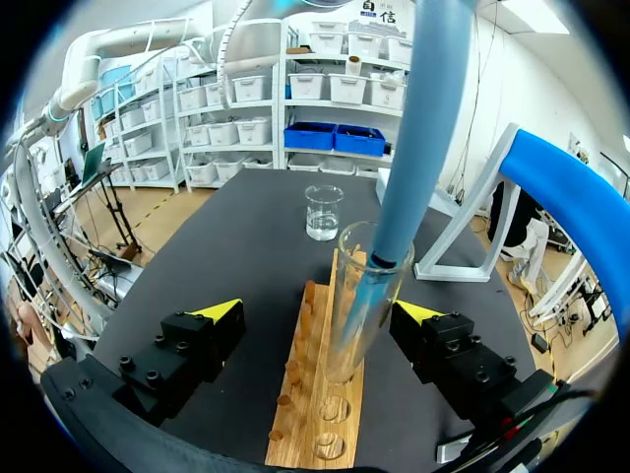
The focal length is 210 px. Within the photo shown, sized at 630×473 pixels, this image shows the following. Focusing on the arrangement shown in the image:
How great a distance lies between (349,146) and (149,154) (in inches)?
99.78

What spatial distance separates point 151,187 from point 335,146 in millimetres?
2697

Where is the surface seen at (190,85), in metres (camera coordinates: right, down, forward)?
(-1.543, -1.740, 1.678)

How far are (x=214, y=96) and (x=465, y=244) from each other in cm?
216.6

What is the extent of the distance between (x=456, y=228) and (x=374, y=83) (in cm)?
154.0

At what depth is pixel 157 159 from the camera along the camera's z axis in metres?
2.207

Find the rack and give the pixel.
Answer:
(315,395)

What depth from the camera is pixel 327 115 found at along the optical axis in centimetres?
197.9

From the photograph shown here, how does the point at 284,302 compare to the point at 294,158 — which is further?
the point at 294,158

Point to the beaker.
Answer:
(324, 211)

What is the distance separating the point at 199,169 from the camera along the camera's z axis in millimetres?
1868

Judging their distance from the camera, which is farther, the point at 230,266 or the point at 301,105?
the point at 301,105

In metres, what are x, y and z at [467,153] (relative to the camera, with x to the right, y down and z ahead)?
(1.730, -0.899, 1.854)

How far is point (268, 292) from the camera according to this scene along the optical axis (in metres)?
0.279

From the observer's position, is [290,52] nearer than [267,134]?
Yes

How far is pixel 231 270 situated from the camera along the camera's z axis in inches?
12.07

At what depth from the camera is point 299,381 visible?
0.549 feet

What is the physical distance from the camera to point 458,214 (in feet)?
0.796

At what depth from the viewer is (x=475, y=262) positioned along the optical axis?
33.2 cm

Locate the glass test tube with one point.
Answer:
(354,306)
